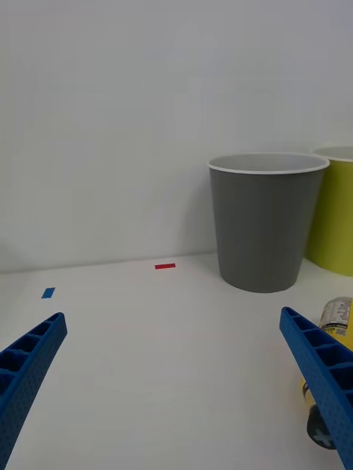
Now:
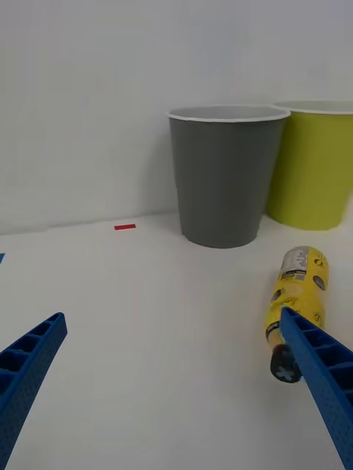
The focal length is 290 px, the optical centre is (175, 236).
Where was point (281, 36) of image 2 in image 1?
[320, 88]
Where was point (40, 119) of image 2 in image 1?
[94, 168]
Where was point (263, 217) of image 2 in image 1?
[303, 260]
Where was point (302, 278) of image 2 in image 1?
[343, 333]
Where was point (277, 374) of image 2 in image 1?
[314, 437]
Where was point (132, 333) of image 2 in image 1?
[167, 376]
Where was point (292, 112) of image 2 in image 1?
[331, 162]
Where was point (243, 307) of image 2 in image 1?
[280, 358]
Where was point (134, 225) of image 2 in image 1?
[174, 265]
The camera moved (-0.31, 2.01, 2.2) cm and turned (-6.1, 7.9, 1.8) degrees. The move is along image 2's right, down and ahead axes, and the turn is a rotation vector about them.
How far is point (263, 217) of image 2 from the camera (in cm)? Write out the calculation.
Same point in image 1: (303, 260)
Lens distortion: small
Without the rotation = (303, 260) rotated by (6.1, -7.9, -1.8) degrees = (258, 225)
Shift in y = 225 - 217 = 8 px, too small to triangulate
Depth by eye: about 65.3 cm
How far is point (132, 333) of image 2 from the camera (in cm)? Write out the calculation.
Same point in image 1: (167, 376)
Lens distortion: small
Without the rotation = (167, 376) rotated by (6.1, -7.9, -1.8) degrees = (132, 342)
Shift in y = 342 - 333 = 9 px, too small to triangulate
Depth by eye: about 35.5 cm
